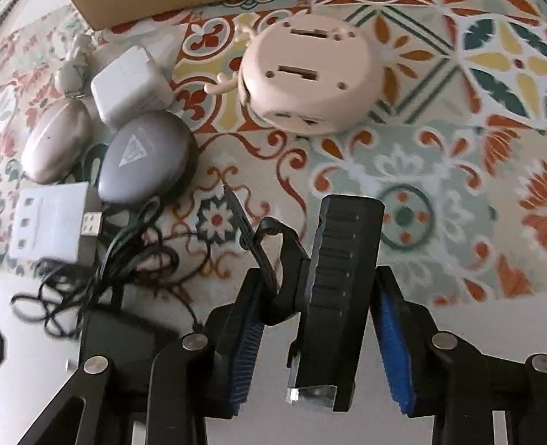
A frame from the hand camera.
range to the spot at 284,182 (inches) = 7
measured depth of the spot at 482,114 (inches) = 6
direct distance the black clip seen at 341,303–the spot at 106,177 (inches) = 5
the spot at 540,141 to the spot at 311,324 dist (inches) = 6
the spot at 540,141 vs the black clip seen at 341,303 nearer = black clip seen at 341,303
line length the spot at 482,114 to the spot at 194,235 (inches) = 7
